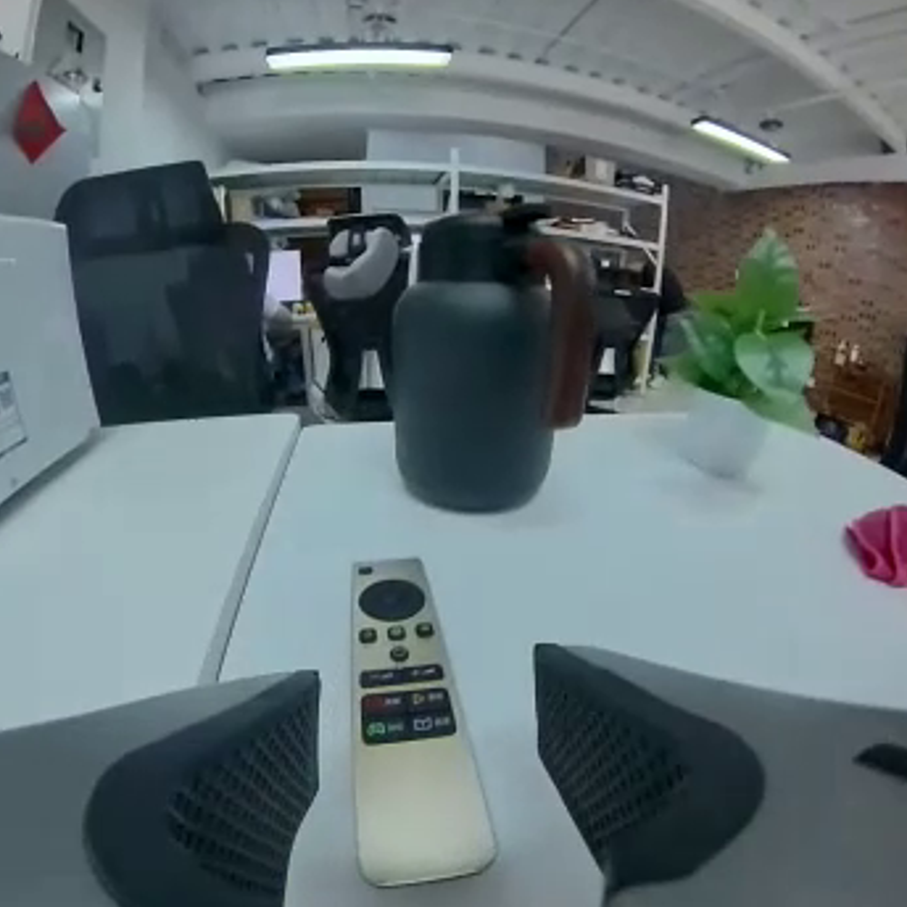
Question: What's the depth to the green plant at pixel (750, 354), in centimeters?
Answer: That's 24.9cm.

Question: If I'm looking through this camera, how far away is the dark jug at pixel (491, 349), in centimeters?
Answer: It's about 25.3cm away.

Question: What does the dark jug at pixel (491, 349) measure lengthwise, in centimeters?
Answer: It's 21.1cm long.

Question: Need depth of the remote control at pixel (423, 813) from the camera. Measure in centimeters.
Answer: About 10.3cm from the camera.

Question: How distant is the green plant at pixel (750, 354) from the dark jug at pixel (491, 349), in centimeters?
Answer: Around 20.5cm, point to point.

